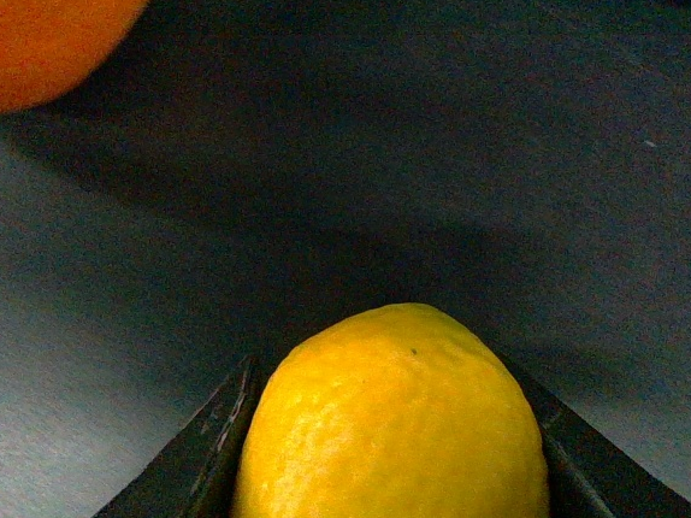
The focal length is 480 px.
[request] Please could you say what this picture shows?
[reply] It shows a close view of a yellow-orange rounded object between dark gripper fingers, with part of another orange object in the corner, over a dark surface.
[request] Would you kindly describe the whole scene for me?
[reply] A rounded, yellow-orange object sits at the bottom of the view, with dark gripper parts on both sides of it. Part of a smooth, orange, rounded object shows in the top left corner. The surface behind them is dark and plain, with soft shadows across it.
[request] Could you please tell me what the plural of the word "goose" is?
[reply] It's "geese".
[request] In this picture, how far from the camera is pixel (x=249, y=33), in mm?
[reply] 128
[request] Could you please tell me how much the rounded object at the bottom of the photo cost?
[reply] Sorry, I can't tell its price.
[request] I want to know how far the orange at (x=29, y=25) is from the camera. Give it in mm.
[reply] 79
